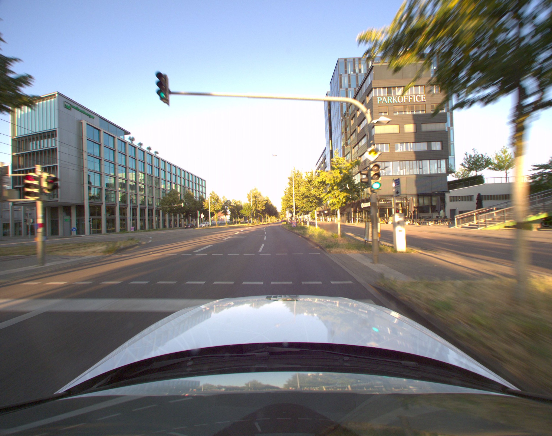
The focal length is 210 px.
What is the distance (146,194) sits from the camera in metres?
64.5

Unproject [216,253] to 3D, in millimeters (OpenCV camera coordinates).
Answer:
(-2829, 1629, 9231)

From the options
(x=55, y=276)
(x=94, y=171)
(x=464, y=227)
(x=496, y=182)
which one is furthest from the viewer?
(x=94, y=171)

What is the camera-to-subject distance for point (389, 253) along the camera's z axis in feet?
28.2

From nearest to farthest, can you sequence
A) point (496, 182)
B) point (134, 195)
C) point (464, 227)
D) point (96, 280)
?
point (96, 280) → point (464, 227) → point (496, 182) → point (134, 195)

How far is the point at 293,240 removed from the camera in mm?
14377

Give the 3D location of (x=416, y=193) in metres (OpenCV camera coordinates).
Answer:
(23.55, -3.94, 35.73)

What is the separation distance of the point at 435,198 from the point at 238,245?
1484 inches

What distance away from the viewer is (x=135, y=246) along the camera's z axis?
11906mm

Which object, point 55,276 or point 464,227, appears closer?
point 55,276

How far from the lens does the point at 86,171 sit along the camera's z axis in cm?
4513

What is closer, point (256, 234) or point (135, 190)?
point (256, 234)

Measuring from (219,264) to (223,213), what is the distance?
63998 millimetres

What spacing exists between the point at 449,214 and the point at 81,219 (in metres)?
75.7

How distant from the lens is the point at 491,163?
4145 cm

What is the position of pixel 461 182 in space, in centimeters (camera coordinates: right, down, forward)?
(3444, -646, 3916)

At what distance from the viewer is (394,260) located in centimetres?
714

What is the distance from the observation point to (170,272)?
6.14 metres

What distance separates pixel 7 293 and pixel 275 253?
728cm

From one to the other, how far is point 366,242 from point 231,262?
8.44 metres

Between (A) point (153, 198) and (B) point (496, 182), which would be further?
(A) point (153, 198)

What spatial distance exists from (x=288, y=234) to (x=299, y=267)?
13.4 metres

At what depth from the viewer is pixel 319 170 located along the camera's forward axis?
43.2 feet
